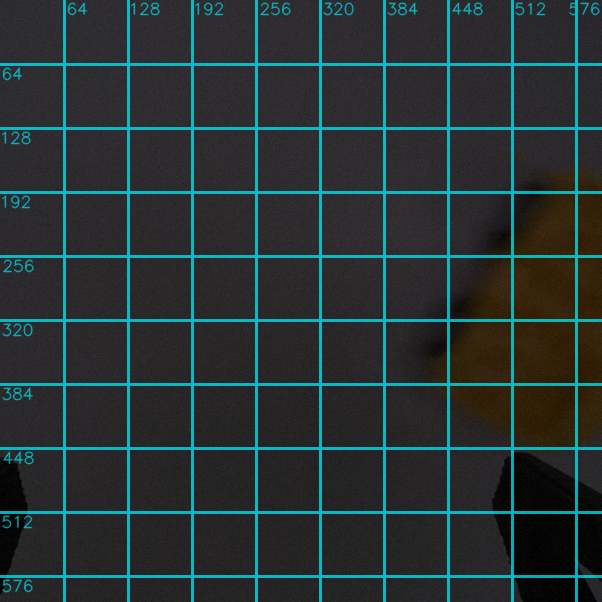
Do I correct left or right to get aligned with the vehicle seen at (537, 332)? Right.
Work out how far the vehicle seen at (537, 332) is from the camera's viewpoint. Approx. 17.2 centimeters.
